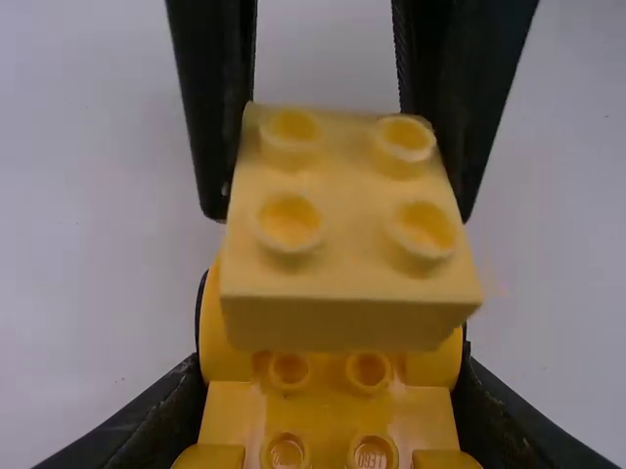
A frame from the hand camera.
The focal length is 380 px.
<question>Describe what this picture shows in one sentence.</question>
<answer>A pale yellow toy building brick with four studs is held between two black gripper fingers above a deeper yellow studded piece, over a plain greyish surface.</answer>
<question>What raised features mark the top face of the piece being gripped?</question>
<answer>Four round studs</answer>
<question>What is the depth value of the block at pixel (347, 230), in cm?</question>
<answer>~5.2 cm</answer>
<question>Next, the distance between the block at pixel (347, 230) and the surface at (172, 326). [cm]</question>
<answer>~7.9 cm</answer>
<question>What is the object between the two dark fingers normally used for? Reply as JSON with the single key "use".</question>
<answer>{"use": "building toy structures by connecting it to other bricks"}</answer>
